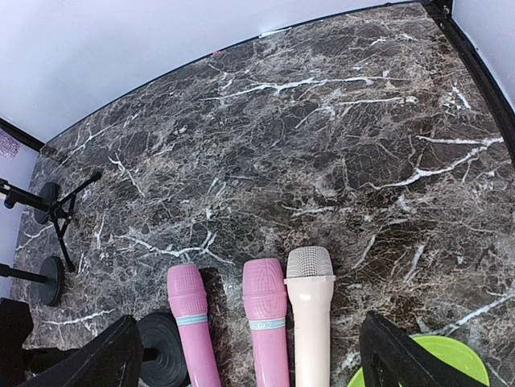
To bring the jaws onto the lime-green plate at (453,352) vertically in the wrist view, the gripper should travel 12.1 centimeters down.
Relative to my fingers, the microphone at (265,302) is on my right.
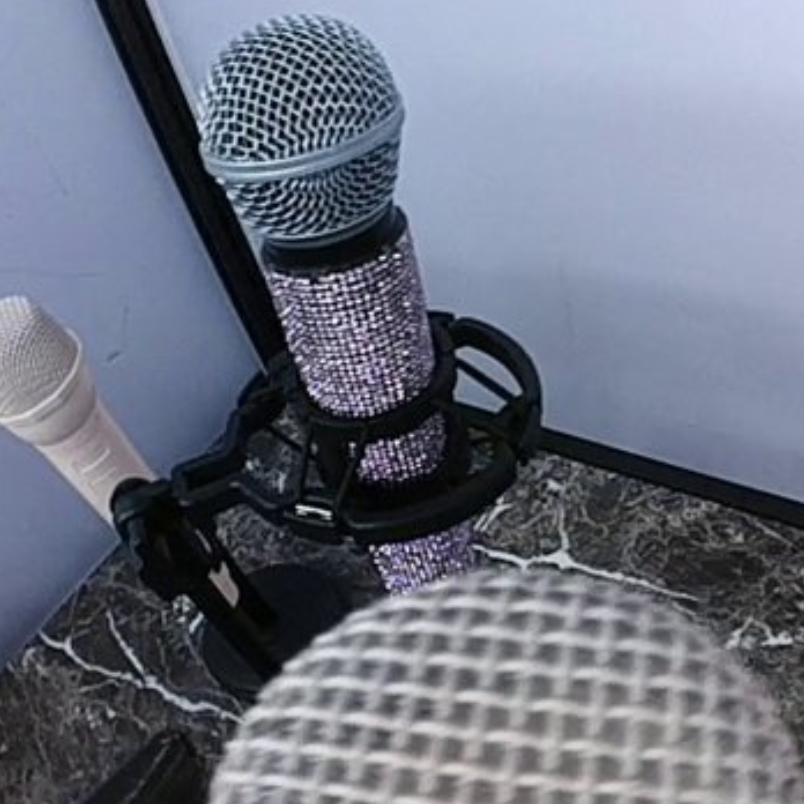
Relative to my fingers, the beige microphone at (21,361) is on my left.
